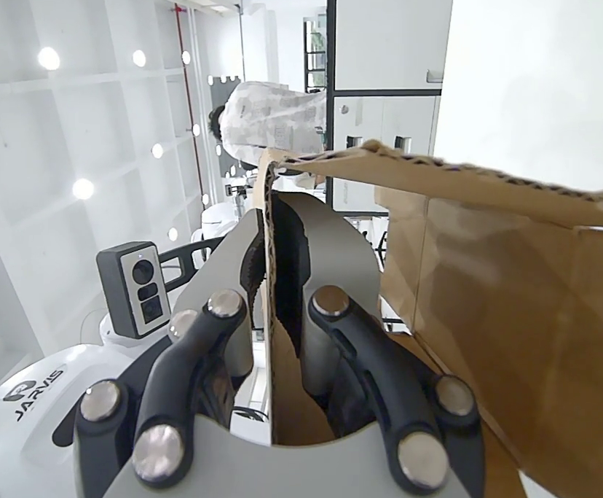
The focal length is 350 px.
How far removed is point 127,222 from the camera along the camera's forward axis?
5.582 m

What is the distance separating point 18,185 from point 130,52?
3.123 meters

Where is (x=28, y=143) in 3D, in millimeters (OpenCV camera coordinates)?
(-3445, -1306, 4163)

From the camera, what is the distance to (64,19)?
444.0 centimetres

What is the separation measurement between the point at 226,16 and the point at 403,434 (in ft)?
26.891

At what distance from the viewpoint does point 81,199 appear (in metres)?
4.813

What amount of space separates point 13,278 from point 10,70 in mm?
2510

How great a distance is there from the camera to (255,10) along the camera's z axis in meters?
6.295

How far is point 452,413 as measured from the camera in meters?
0.070

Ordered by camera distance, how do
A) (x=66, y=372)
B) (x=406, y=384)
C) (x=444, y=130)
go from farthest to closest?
1. (x=444, y=130)
2. (x=66, y=372)
3. (x=406, y=384)

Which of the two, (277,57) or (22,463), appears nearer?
(22,463)

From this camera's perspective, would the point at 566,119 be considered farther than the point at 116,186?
No

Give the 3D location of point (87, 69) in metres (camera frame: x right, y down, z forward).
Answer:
(-3.226, -2.651, 4.895)

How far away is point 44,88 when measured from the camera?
4.307 m

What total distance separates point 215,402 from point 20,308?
4995mm

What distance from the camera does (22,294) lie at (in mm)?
3988

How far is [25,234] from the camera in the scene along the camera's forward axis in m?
4.054
